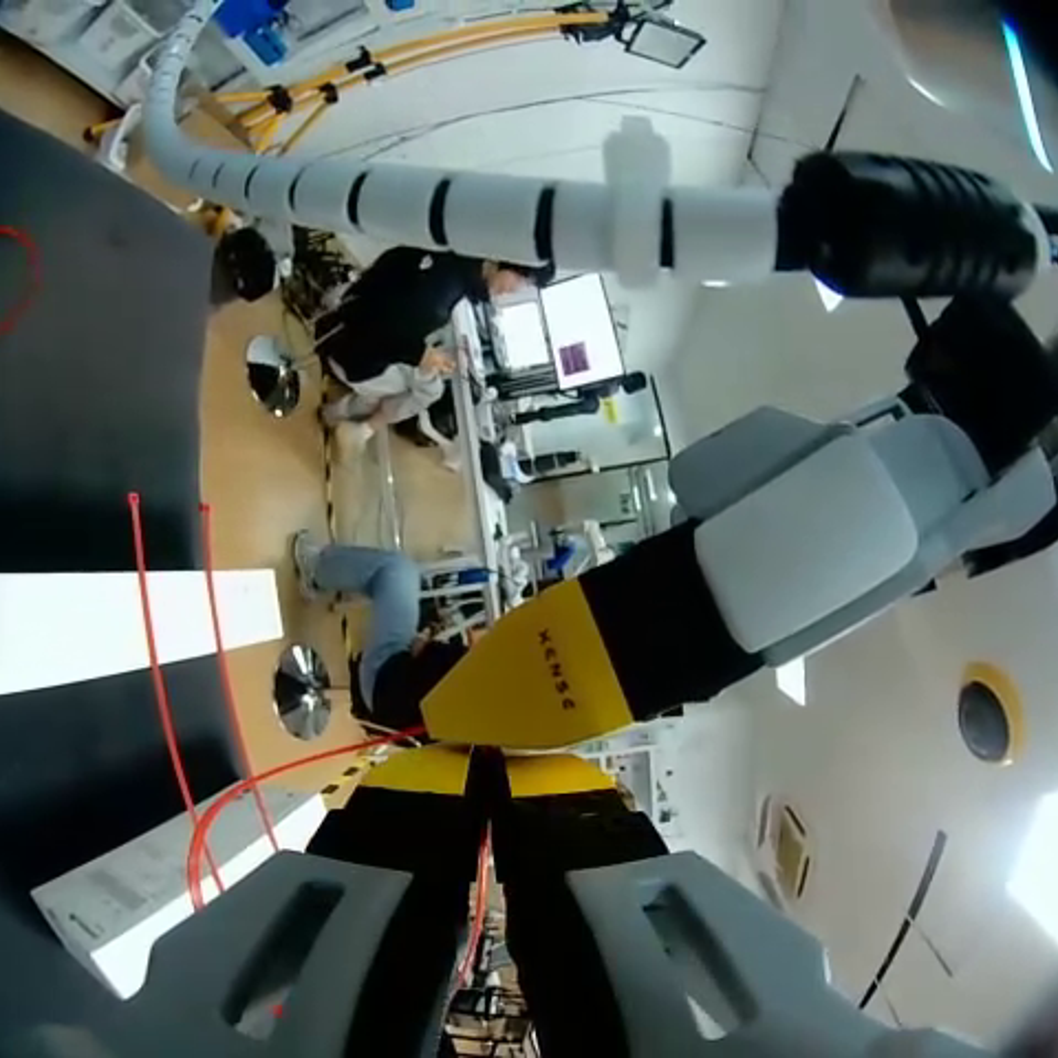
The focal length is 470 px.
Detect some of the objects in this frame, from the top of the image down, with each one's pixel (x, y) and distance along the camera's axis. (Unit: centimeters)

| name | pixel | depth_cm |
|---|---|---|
| computer monitor | [578, 322] | 216.8 |
| computer monitor | [525, 344] | 227.2 |

